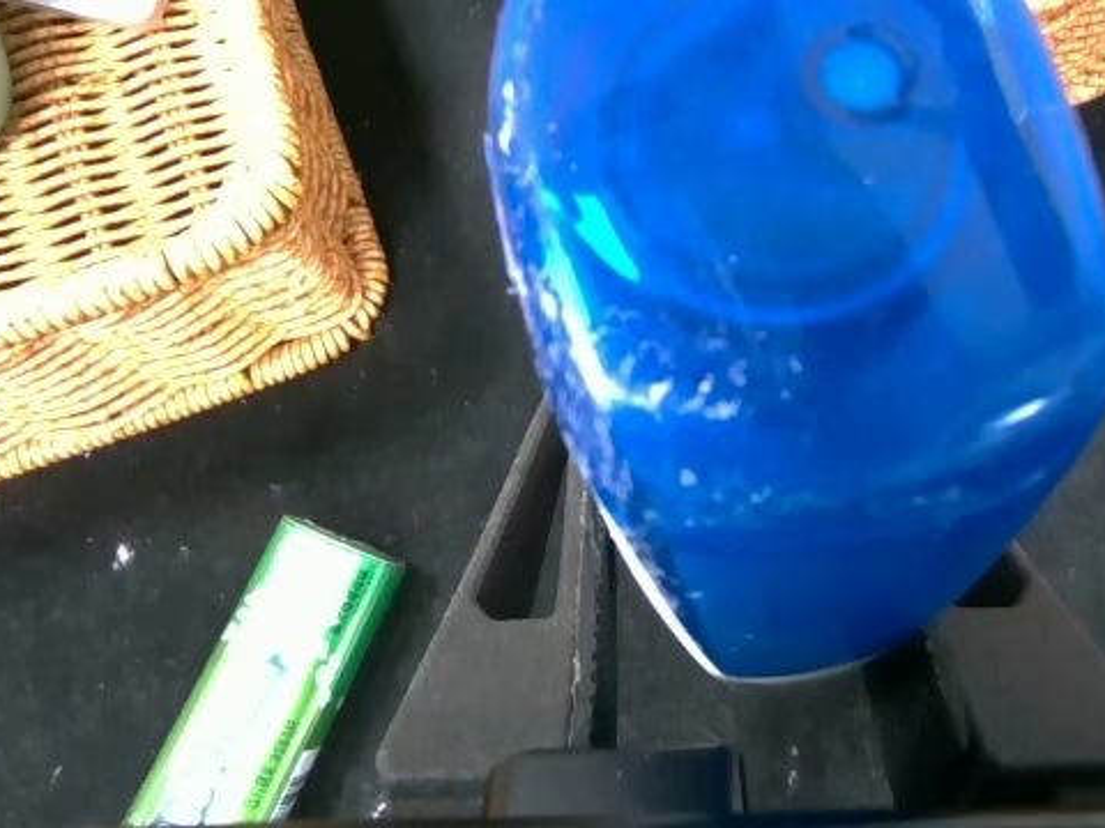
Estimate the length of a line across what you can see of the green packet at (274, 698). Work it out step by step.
Actual size ≈ 3.1 cm
Endpoints: (205, 663), (330, 726)
Size in the image = √((330 − 205)² + (726 − 663)²) = 140 px
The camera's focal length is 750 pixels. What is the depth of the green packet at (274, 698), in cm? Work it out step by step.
Distance = focal length × actual size / size in the image = 750 × 3.1 / 140 = 16.6 cm
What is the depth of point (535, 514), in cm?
9.4
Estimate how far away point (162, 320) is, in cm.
15.6
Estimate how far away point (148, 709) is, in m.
0.18
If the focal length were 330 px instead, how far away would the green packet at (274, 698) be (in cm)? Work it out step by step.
Distance = focal length × actual size / size in the image = 330 × 3.1 / 140 = 7.3 cm
